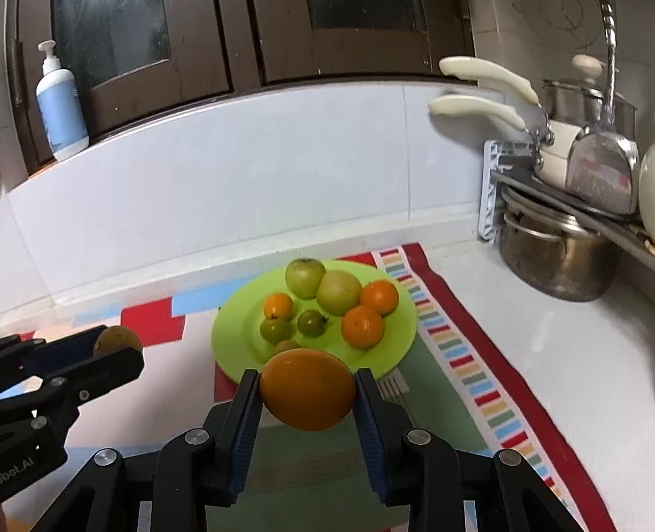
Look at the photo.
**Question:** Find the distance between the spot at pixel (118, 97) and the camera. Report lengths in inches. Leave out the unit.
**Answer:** 13.0

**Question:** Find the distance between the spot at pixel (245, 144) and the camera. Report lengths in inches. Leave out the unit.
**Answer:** 14.0

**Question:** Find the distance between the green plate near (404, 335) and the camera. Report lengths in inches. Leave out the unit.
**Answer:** 11.5

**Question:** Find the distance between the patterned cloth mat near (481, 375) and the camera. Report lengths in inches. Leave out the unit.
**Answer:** 10.1

